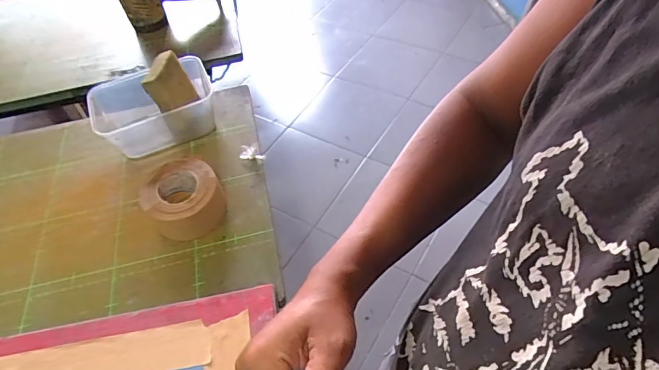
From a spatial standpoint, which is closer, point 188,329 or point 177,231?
point 188,329

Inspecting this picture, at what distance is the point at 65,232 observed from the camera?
23.04 inches

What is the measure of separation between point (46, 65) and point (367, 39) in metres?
1.698

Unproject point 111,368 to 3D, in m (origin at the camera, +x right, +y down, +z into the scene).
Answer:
(-0.218, 0.183, 0.439)

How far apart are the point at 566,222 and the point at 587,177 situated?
0.024m

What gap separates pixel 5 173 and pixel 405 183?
24.32 inches

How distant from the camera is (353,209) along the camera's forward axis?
5.620ft

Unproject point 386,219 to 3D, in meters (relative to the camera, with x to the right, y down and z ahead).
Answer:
(0.046, 0.028, 0.359)

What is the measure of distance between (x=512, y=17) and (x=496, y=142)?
2.263 m

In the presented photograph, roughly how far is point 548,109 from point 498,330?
0.447ft

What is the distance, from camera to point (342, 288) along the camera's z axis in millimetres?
321

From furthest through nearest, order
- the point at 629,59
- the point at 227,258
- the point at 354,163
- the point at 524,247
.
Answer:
the point at 354,163, the point at 227,258, the point at 524,247, the point at 629,59

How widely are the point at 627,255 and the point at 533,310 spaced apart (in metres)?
0.067

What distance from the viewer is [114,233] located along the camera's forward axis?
57.7 cm

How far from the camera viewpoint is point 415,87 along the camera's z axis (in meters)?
2.004

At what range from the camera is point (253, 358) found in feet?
0.908

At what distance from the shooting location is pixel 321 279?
0.332 m

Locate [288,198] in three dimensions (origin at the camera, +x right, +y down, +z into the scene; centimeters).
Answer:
(-16.3, 5.4, 175.8)

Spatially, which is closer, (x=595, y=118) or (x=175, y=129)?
(x=595, y=118)

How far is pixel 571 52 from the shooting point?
0.828ft

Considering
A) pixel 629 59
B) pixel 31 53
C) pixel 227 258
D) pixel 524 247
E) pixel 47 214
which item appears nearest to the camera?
pixel 629 59

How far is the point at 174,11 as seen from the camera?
860 mm

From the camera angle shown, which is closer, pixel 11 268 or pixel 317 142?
pixel 11 268
